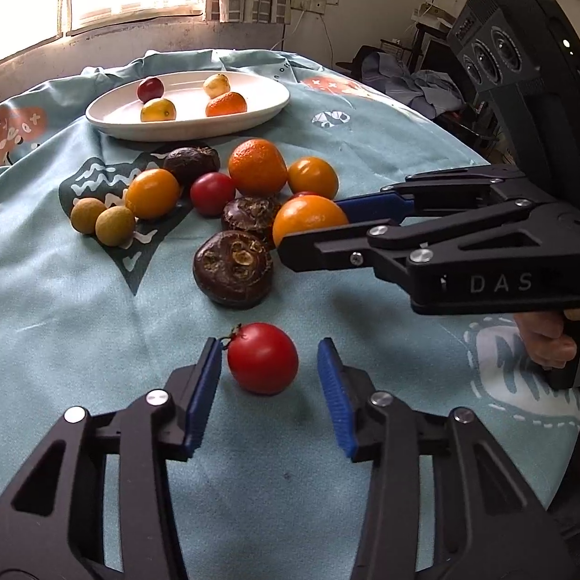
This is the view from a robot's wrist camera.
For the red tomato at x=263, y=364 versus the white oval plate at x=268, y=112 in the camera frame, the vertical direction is down.
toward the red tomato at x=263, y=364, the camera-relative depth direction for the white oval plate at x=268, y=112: closer
